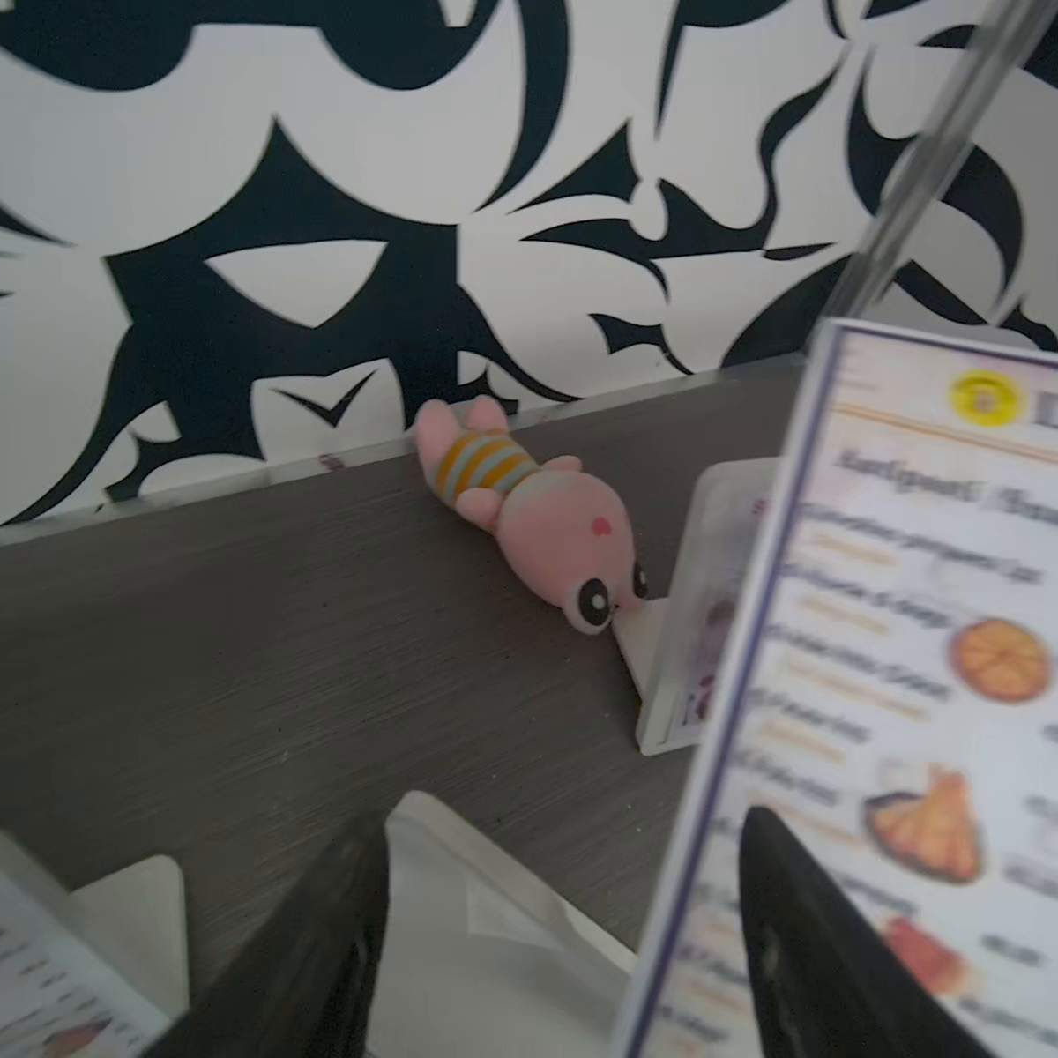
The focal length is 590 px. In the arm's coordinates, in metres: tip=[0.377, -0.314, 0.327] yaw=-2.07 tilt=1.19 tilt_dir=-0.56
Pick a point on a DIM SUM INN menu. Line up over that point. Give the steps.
DIM SUM INN menu: pixel (1050, 681)
Going straight down, the gripper lands at: (463, 996)
Offset right in the image ≈ 0.108 m
Offset up in the image ≈ 0.032 m
Image right, in the arm's axes = (cos(yaw), sin(yaw)) = (cos(-2.07), sin(-2.07)) = (-0.479, -0.878)
Image up, in the arm's axes = (-sin(yaw), cos(yaw)) = (0.878, -0.479)
Move = offset right × image right + offset up × image up = 0.108 × (-0.479, -0.878) + 0.032 × (0.878, -0.479) = (-0.024, -0.110) m
New position = tip + move = (0.377, -0.314) + (-0.024, -0.110) = (0.353, -0.424) m
Length of the move = √((-0.024)² + (-0.110)²) = 0.113 m
Lined up to begin with (within 0.02 m)? 0.113 ≥ 0.02, so no
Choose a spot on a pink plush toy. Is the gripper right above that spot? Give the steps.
Pink plush toy: pixel (556, 519)
Going straight down, the gripper lands at: (463, 996)
Offset right in the image ≈ 0.037 m
Offset up in the image ≈ 0.245 m
Image right, in the arm's axes = (cos(yaw), sin(yaw)) = (cos(-2.07), sin(-2.07)) = (-0.479, -0.878)
Image up, in the arm's axes = (-sin(yaw), cos(yaw)) = (0.878, -0.479)
Move = offset right × image right + offset up × image up = 0.037 × (-0.479, -0.878) + 0.245 × (0.878, -0.479) = (0.197, -0.150) m
New position = tip + move = (0.377, -0.314) + (0.197, -0.150) = (0.574, -0.464) m
Length of the move = √(0.197² + (-0.150)²) = 0.248 m
Lined up (within 0.02 m)? 0.248 ≥ 0.02, so no
